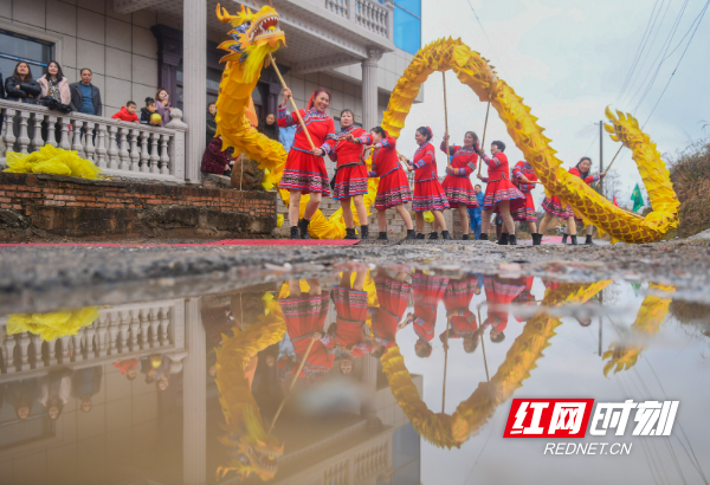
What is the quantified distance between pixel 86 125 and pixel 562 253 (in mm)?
6476

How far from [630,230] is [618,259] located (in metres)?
3.85

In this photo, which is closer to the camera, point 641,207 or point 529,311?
point 529,311

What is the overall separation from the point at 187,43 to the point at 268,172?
2971 mm

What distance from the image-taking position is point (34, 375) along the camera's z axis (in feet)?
2.49

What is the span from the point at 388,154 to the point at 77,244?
158 inches

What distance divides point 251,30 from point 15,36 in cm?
578

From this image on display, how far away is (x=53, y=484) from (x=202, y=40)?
28.6 feet

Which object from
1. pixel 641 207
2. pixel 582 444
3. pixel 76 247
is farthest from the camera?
pixel 641 207

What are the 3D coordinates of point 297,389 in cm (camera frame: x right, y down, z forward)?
(-9, 23, 71)

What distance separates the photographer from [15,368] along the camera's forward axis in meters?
0.79

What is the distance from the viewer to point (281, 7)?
9484mm

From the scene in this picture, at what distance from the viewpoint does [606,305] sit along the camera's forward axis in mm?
1269

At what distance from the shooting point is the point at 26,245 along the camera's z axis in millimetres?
3859

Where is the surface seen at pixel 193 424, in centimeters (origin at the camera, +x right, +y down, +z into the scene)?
(-22, 25, 62)

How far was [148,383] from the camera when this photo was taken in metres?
0.73

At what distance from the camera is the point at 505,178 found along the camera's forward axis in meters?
6.75

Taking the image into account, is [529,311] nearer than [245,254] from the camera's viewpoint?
Yes

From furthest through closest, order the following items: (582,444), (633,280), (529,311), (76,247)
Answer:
1. (76,247)
2. (633,280)
3. (529,311)
4. (582,444)

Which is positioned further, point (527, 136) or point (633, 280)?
point (527, 136)

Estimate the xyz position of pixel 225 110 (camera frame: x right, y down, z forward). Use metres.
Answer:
(-1.65, -1.69, 5.82)

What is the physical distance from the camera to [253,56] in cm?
539

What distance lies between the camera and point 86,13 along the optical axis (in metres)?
8.84
